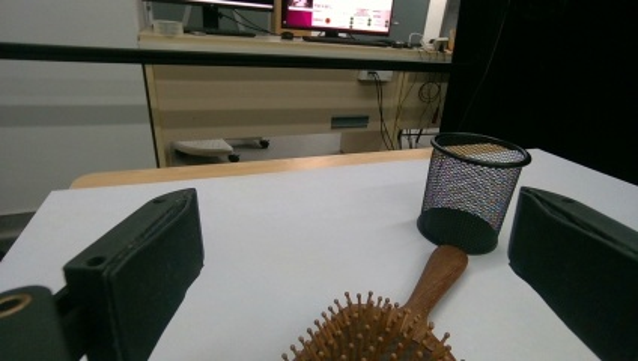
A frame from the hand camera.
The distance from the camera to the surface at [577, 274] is 7.0 centimeters.
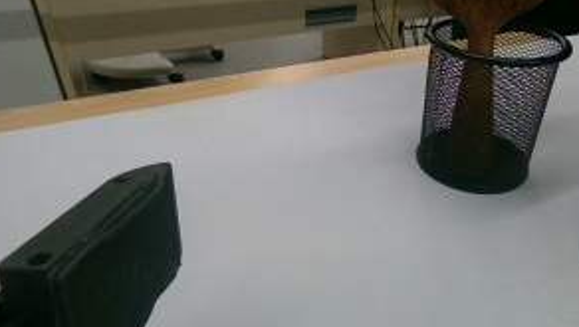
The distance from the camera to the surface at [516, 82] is 24.0 centimeters.
